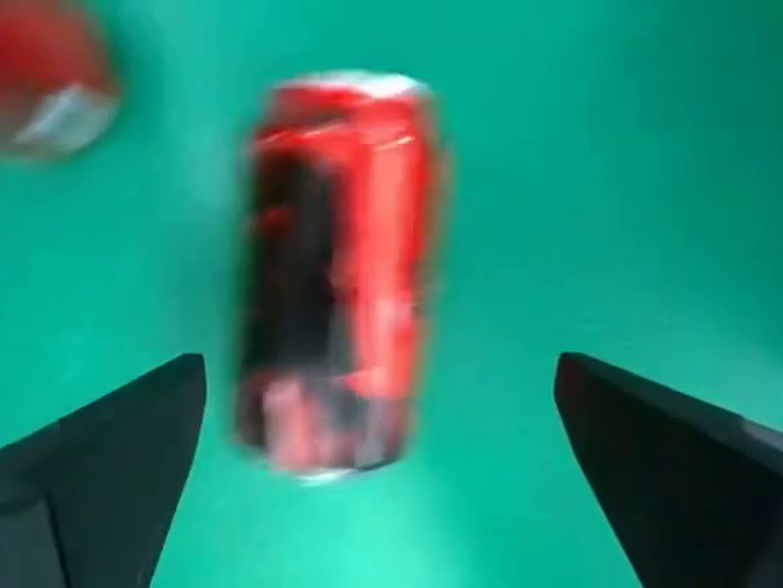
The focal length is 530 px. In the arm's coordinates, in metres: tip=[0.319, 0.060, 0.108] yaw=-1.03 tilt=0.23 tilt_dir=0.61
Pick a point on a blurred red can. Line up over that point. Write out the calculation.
Blurred red can: pixel (338, 268)
Where the gripper would land: (382, 334)
Gap right in the picture ≈ -0.012 m
Gap up in the picture ≈ 0.019 m
Picture right, in the arm's axes = (cos(yaw), sin(yaw)) = (cos(-1.03), sin(-1.03)) = (0.515, -0.857)
Picture up, in the arm's axes = (-sin(yaw), cos(yaw)) = (0.857, 0.515)
Move = gap right * picture right + gap up * picture up = -0.012 * (0.515, -0.857) + 0.019 * (0.857, 0.515) = (0.010, 0.020) m
Target = tip + move = (0.319, 0.060) + (0.010, 0.020) = (0.329, 0.080) m
Length of the move = sqrt(0.010^2 + 0.020^2) = 0.022 m
Lined up already (within 0.02 m)? 0.022 >= 0.02, so no
